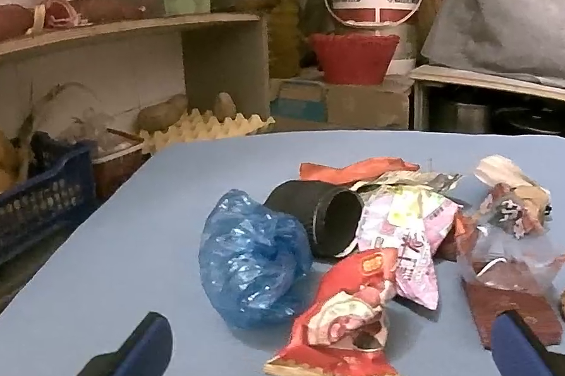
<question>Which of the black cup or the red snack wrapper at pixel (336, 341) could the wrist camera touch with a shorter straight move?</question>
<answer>the red snack wrapper</answer>
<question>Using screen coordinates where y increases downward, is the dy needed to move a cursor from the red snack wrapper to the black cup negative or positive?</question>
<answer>negative</answer>
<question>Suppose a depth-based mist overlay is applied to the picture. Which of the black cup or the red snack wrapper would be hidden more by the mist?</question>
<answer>the black cup</answer>
